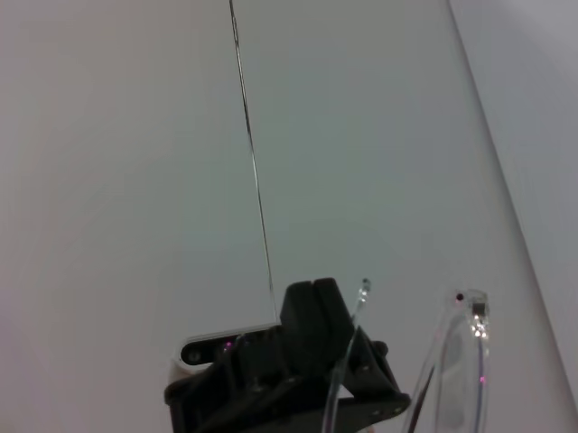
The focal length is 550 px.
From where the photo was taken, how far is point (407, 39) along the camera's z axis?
83.4 centimetres

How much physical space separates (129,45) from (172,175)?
201 millimetres

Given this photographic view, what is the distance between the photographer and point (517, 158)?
2.485ft

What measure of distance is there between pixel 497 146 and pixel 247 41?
0.393 metres

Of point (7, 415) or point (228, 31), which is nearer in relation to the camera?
point (7, 415)

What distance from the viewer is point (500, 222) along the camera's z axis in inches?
30.50

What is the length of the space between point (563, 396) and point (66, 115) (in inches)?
29.74

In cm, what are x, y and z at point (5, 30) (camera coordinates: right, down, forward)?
(-40.1, -26.0, 76.4)

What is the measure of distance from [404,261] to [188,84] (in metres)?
0.388

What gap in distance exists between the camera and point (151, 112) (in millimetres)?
752

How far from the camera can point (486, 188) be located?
0.784 m

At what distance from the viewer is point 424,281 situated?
0.749m

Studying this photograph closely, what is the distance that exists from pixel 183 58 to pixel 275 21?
150 millimetres

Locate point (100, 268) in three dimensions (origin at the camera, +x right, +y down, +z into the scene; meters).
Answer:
(-0.251, 0.065, 0.709)

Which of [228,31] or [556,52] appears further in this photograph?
[228,31]

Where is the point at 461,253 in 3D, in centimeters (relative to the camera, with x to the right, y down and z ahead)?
(23.1, 4.9, 76.1)

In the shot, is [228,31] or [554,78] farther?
[228,31]

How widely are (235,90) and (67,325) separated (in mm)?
383

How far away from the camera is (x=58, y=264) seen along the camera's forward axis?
704 millimetres

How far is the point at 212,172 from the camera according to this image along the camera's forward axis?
0.745 m

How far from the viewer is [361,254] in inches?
29.44
